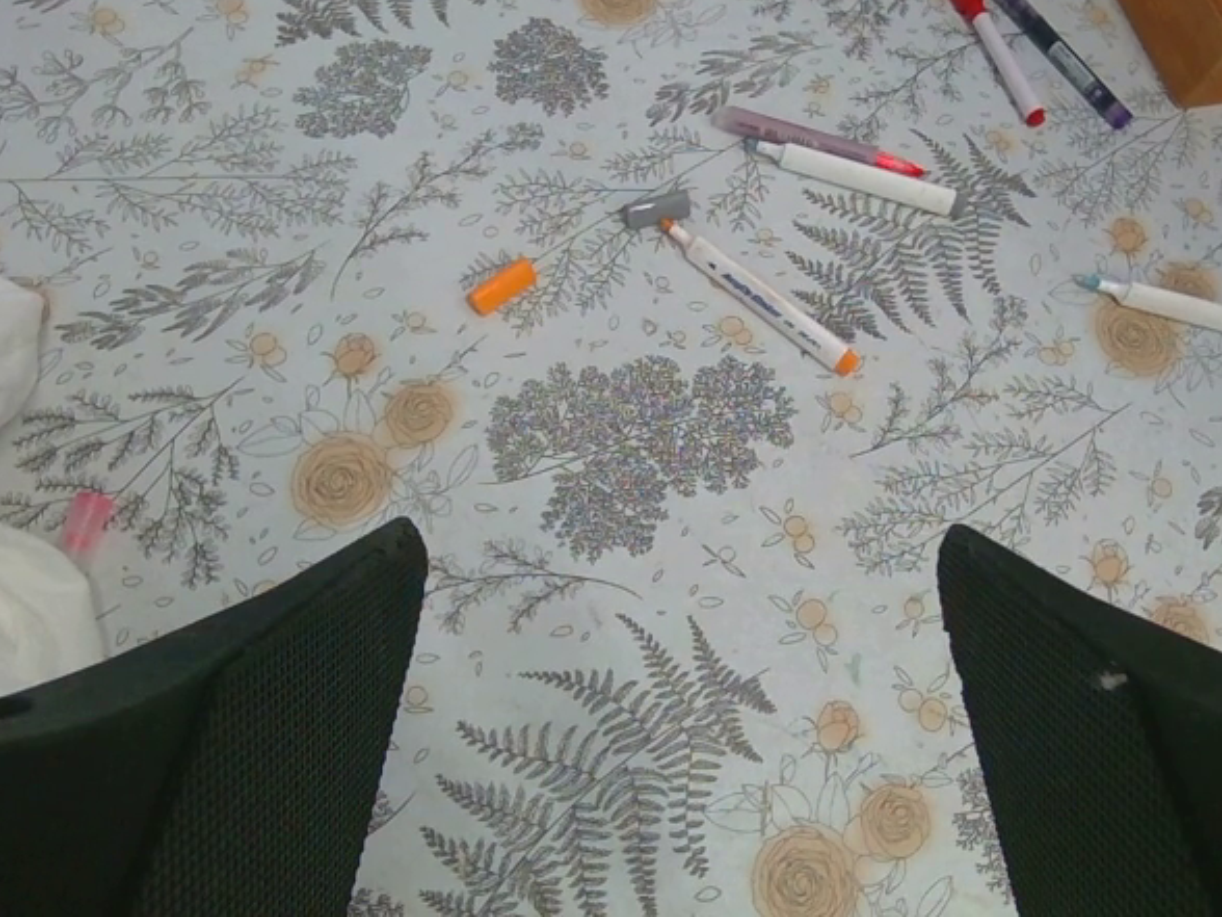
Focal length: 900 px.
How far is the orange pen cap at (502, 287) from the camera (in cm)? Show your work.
Real size ≈ 3.2 cm
Edges: (472, 309), (531, 266)
Size in pixels = √((531 − 472)² + (309 − 266)²) = 73 px
Distance from the camera = focal length × real size ÷ size in pixels = 900 × 3.2 ÷ 73 = 39.5 cm
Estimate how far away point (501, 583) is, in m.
0.353
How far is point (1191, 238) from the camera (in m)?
0.451
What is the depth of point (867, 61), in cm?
47.1
